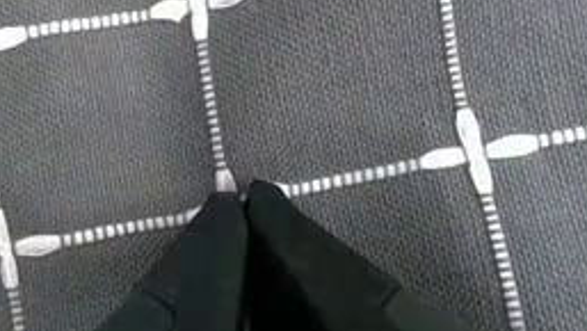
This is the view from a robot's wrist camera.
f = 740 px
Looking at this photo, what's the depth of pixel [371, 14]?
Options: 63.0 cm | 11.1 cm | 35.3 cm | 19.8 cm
11.1 cm
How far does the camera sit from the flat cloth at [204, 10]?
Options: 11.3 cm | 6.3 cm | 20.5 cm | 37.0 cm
11.3 cm
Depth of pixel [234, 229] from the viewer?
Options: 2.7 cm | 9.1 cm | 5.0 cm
9.1 cm
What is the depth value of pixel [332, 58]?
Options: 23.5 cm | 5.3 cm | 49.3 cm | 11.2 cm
11.2 cm
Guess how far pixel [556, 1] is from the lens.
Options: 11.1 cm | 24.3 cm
11.1 cm
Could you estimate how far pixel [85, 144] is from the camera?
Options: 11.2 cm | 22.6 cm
11.2 cm
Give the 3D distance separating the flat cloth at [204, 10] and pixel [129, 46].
1.3 cm
